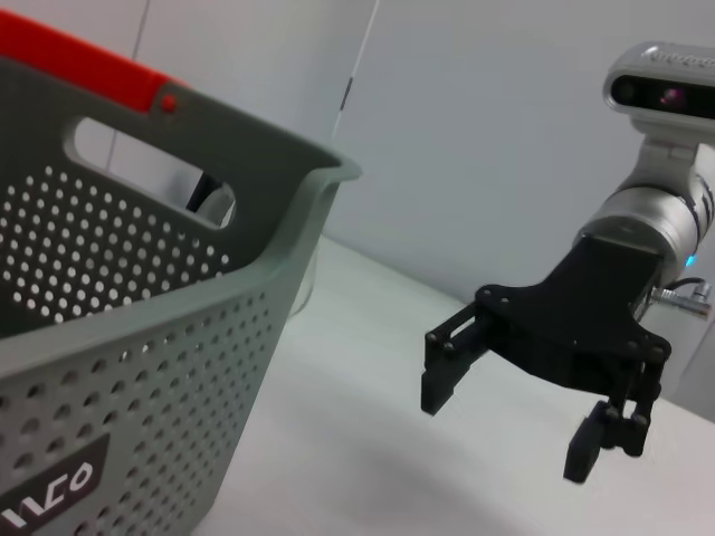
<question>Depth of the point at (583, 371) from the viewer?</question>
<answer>0.36 meters</answer>
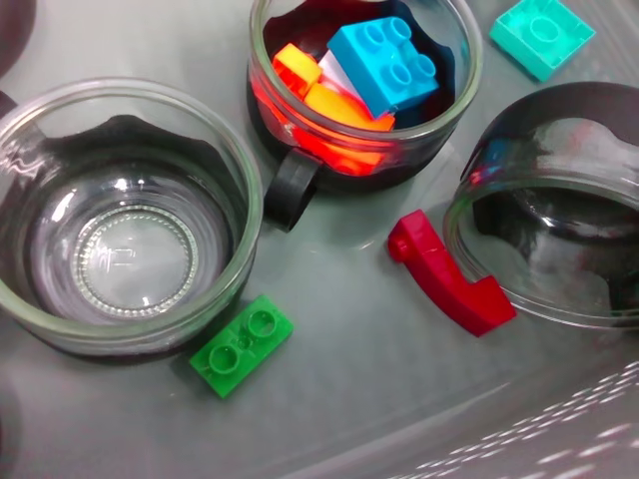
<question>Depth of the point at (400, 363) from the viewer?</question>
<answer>0.21 meters</answer>
